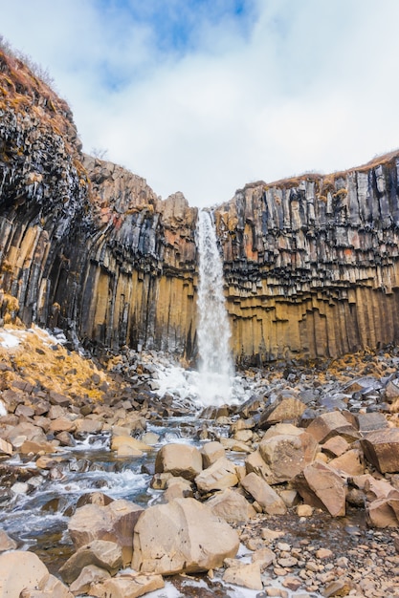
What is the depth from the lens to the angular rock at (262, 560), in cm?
362.5
